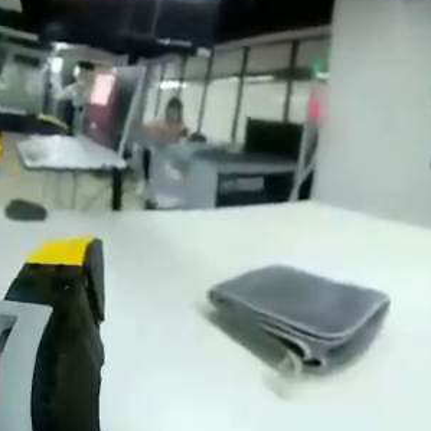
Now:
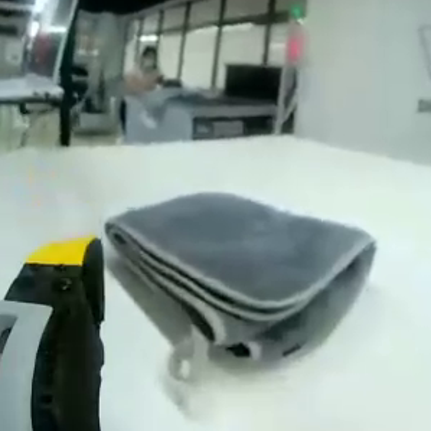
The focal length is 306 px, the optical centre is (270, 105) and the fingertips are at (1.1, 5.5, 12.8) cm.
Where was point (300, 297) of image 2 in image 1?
[347, 332]
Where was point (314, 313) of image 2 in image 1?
[352, 344]
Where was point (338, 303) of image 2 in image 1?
[366, 339]
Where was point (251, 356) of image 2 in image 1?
[320, 366]
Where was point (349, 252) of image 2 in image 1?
[374, 306]
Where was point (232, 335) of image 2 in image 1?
[313, 353]
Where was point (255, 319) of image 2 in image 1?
[322, 343]
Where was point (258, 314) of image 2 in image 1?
[323, 341]
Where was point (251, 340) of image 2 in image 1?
[322, 357]
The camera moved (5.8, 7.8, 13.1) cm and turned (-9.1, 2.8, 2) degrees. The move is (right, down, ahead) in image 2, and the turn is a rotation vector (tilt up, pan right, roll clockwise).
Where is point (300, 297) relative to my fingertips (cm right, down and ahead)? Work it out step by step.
Match in image 1: (347, 332)
Lens distortion: too large to triangulate
Depth ≈ 15.4 cm
Right of the camera ≈ 1.7 cm
Down from the camera ≈ 11.3 cm
From the fingertips = (right, down, depth) - fingertips = (1.7, 11.3, 15.4) - (1.1, 5.5, 12.8) = (0.6, 5.8, 2.6) cm
If I closed now, would that point be between the fingertips? no
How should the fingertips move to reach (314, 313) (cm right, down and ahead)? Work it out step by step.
Match in image 1: (352, 344)
Lens distortion: too large to triangulate
Depth ≈ 18.2 cm
Right of the camera ≈ 3.2 cm
Down from the camera ≈ 14.9 cm
From the fingertips = (right, down, depth) - fingertips = (3.2, 14.9, 18.2) - (1.1, 5.5, 12.8) = (2.1, 9.4, 5.4) cm
If I closed now, would that point be between the fingertips? no
